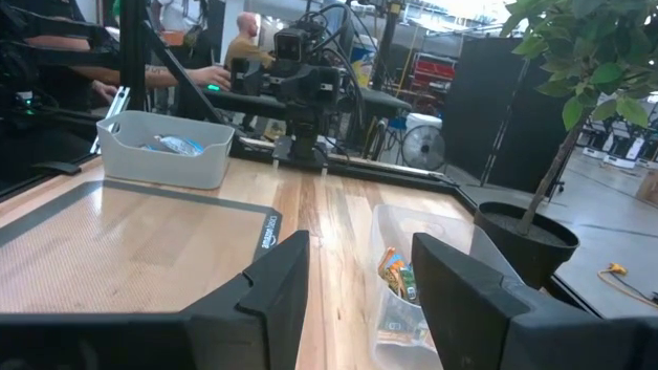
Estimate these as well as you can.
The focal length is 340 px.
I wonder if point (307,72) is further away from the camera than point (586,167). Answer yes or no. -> No.
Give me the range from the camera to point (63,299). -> Around 29.9 cm.
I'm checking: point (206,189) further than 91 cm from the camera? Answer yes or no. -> No.
